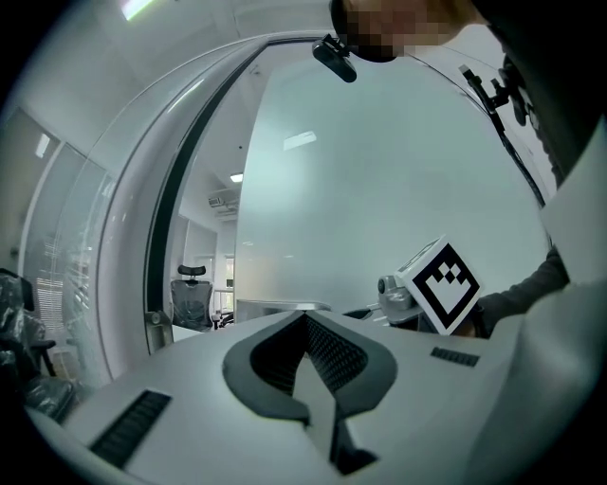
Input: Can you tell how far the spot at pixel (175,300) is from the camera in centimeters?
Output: 134 centimetres
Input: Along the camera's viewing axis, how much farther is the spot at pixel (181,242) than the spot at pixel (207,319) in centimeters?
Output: 131 centimetres
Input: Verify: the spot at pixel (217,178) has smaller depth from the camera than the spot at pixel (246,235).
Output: No
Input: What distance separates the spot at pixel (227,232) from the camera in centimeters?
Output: 448 centimetres
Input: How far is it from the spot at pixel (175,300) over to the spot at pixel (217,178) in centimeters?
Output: 362 centimetres
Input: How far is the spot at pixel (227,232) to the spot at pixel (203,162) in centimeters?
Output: 230 centimetres
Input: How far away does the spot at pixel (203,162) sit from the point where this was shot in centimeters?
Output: 297 centimetres
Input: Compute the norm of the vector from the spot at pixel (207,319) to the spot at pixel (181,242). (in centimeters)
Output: 235 centimetres
